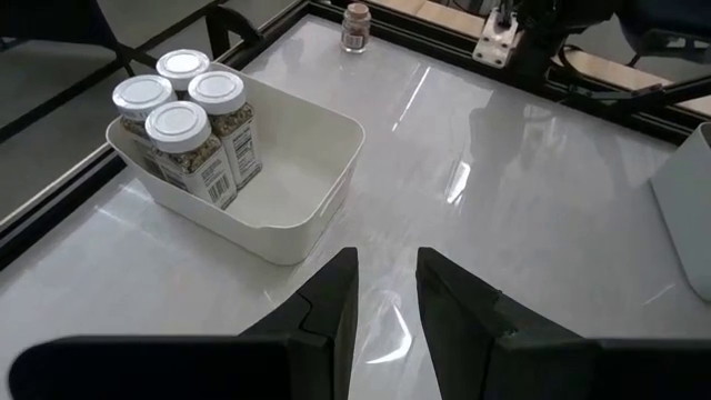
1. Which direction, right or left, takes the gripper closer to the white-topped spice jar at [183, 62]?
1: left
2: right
1
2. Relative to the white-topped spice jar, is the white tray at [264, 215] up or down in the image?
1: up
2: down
2
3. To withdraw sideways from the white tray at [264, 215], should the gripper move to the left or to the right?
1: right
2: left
1
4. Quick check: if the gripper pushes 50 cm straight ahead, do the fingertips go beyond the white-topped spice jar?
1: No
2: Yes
2
